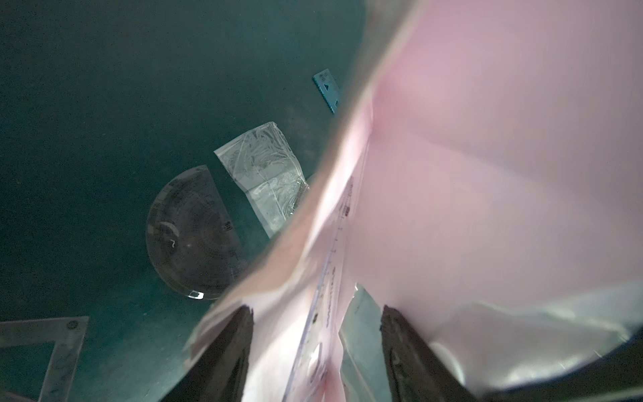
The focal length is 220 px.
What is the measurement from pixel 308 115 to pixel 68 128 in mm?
186

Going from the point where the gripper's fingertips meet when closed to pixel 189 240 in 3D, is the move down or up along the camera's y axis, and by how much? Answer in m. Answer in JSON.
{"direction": "up", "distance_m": 0.020}

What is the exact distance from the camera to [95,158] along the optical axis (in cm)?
14.1

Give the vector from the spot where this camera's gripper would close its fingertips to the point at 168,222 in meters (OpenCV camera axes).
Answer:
(-0.105, -0.033, 0.062)

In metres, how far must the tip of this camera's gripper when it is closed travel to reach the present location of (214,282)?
0.106

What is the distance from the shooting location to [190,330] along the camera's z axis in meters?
0.153

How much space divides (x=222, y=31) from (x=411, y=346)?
26.0 centimetres

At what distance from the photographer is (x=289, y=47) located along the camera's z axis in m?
0.252

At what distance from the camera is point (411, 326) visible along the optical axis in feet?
0.280

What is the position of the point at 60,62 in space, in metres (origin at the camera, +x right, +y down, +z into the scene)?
(-0.161, -0.078, 0.139)

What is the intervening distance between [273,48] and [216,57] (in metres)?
0.065

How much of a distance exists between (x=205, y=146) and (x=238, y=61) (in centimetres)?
8.9

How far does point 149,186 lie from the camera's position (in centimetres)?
15.4

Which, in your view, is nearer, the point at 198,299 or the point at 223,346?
the point at 223,346

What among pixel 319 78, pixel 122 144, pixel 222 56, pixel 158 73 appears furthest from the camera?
pixel 319 78

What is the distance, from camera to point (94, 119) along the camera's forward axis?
0.472 feet

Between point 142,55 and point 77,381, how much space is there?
196 mm

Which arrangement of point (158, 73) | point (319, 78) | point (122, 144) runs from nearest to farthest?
point (122, 144)
point (158, 73)
point (319, 78)

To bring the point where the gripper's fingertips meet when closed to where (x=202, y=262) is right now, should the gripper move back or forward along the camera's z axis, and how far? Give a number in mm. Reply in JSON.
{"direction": "forward", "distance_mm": 69}

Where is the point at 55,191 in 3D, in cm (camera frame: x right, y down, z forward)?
(-15.0, -0.2, 12.8)

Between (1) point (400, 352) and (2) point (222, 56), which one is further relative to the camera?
(2) point (222, 56)

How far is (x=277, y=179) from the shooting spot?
0.213 m

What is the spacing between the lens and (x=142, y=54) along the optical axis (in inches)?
6.55

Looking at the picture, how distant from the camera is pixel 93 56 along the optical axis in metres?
0.149

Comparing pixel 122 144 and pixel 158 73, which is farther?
pixel 158 73

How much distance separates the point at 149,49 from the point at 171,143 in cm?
7.0

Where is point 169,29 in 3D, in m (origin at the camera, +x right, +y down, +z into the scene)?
(-0.120, -0.125, 0.181)
